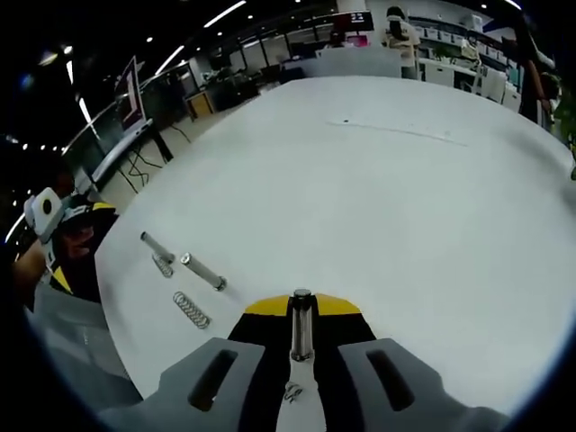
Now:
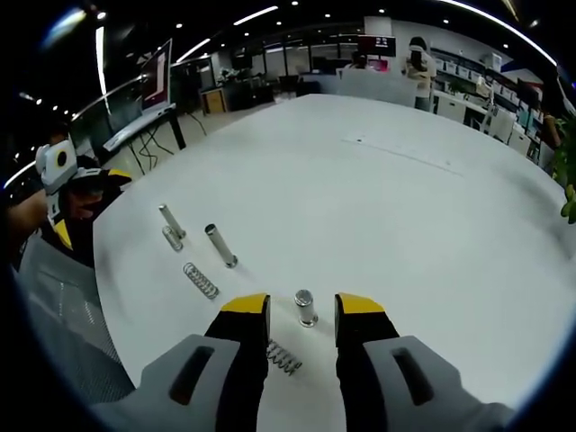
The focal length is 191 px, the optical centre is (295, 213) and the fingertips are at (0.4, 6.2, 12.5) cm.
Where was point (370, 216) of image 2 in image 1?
[368, 207]
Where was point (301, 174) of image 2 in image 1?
[288, 169]
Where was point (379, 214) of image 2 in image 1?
[379, 203]
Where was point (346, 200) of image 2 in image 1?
[340, 192]
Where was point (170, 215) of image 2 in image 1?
[154, 242]
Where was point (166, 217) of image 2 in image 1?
[150, 245]
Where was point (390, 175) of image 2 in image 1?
[386, 154]
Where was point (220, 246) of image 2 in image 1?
[203, 272]
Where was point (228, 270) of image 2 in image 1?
[217, 293]
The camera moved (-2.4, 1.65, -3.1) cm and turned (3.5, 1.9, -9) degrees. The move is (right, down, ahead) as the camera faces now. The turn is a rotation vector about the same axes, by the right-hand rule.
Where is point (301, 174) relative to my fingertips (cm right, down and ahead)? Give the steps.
Match in image 1: (288, 169)
Lens distortion: too large to triangulate
Estimated depth: about 31.8 cm
Right of the camera = (x - centre x) * depth / focal length = (301 - 295) * 31.8 / 191 = 1.0 cm
Down from the camera = (y - centre y) * depth / focal length = (174 - 213) * 31.8 / 191 = -6.5 cm
From the fingertips = (right, down, depth) - fingertips = (1.0, -6.5, 31.8) - (0.4, 6.2, 12.5) = (0.6, -12.7, 19.3) cm
Is that point where the fingertips would close? no
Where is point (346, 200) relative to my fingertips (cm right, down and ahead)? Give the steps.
Match in image 1: (340, 192)
Lens distortion: too large to triangulate
Estimated depth: about 25.8 cm
Right of the camera: about 7.1 cm
Down from the camera: about -1.8 cm
From the fingertips = (right, down, depth) - fingertips = (7.1, -1.8, 25.8) - (0.4, 6.2, 12.5) = (6.7, -8.0, 13.3) cm
Is that point where the fingertips would close? no
